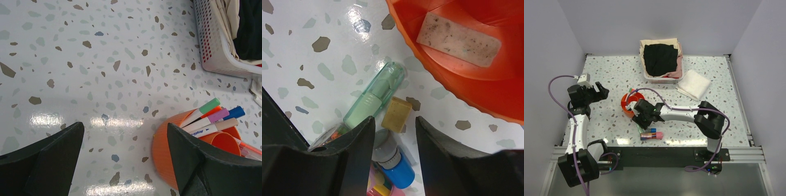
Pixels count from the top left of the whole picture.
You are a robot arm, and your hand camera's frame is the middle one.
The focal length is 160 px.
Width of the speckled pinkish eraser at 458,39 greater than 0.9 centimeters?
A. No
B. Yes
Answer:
B. Yes
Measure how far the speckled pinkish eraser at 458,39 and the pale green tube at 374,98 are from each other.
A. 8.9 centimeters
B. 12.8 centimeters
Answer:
A. 8.9 centimeters
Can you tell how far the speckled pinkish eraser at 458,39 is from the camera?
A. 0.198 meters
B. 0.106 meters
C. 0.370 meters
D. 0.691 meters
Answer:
B. 0.106 meters
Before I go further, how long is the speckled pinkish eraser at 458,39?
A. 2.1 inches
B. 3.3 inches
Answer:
A. 2.1 inches
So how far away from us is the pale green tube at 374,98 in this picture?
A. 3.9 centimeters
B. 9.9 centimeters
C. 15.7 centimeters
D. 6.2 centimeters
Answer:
C. 15.7 centimeters
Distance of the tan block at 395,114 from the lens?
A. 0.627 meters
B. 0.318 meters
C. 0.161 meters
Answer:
C. 0.161 meters
